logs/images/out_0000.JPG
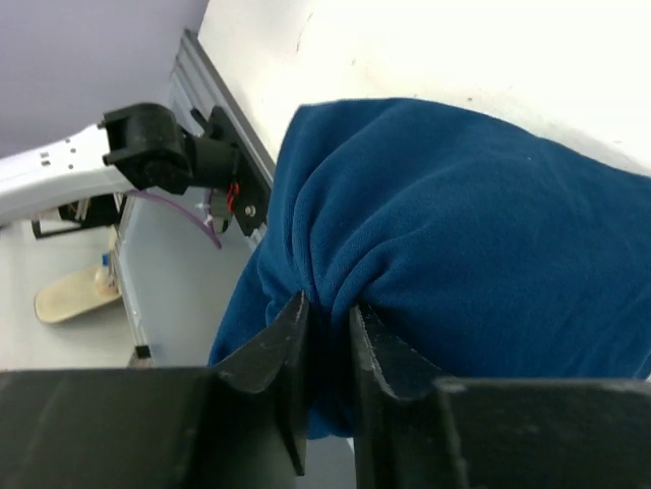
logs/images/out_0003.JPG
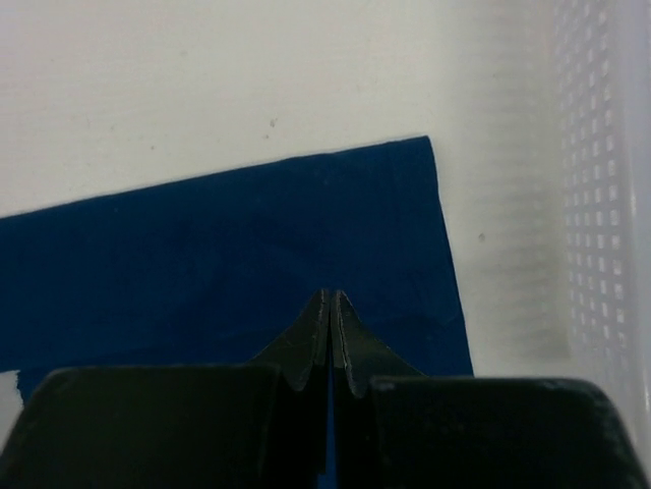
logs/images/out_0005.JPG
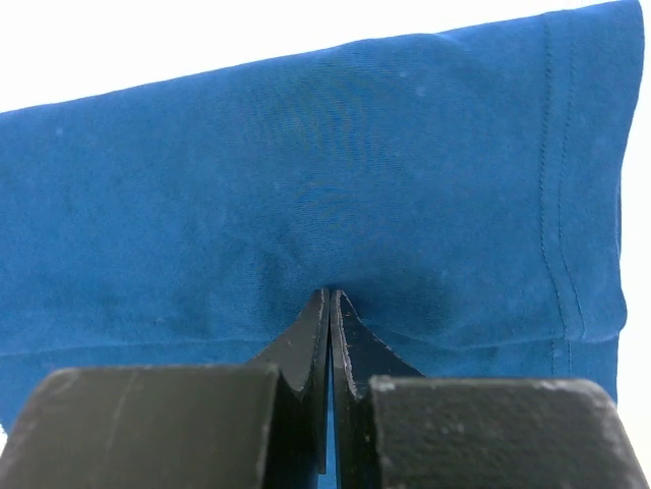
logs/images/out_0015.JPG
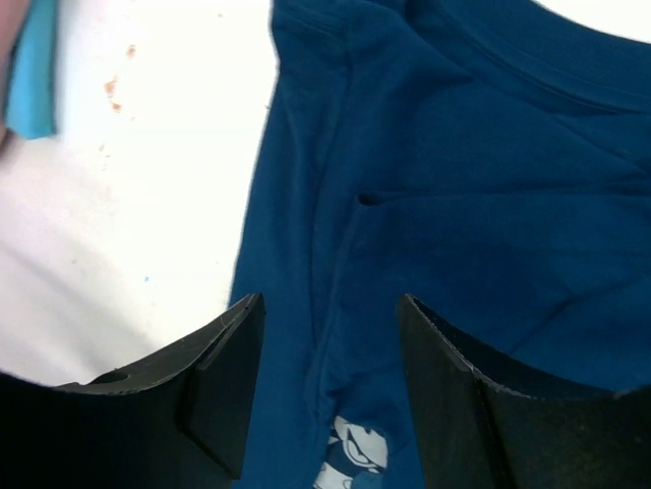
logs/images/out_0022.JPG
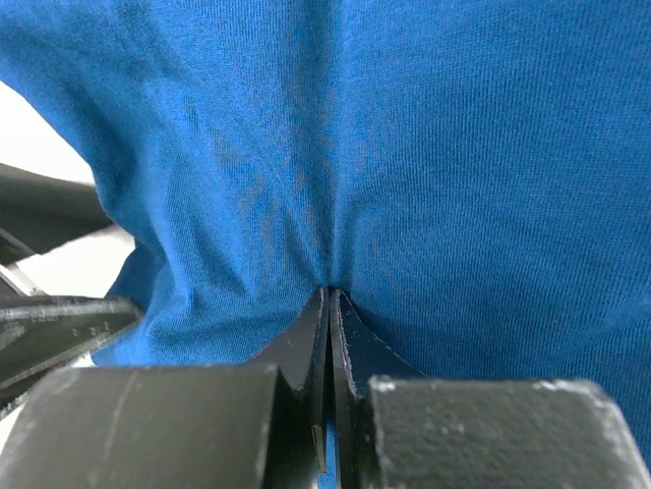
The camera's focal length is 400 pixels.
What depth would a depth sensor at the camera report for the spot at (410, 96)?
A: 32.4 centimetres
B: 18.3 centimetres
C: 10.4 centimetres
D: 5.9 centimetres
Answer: C
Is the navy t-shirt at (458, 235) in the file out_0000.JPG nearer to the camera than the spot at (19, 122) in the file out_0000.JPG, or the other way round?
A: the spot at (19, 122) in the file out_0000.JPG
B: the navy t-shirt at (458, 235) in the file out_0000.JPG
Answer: B
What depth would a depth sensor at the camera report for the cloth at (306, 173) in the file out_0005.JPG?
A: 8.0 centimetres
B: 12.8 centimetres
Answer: B
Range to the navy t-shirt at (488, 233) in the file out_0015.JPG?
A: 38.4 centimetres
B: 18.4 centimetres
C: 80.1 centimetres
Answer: B
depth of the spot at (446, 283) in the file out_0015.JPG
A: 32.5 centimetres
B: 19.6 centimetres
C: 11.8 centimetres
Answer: B
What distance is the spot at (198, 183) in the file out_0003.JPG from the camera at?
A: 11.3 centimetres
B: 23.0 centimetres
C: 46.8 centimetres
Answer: B
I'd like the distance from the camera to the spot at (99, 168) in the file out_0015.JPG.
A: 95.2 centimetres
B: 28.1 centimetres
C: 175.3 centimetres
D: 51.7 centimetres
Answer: B
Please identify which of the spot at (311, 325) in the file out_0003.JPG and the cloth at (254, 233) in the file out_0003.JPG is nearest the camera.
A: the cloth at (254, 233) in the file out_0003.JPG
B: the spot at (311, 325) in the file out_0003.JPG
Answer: B
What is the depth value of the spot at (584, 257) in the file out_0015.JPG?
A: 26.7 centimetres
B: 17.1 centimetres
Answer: B
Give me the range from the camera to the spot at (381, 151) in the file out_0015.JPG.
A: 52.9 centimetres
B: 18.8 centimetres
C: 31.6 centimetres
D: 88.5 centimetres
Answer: B
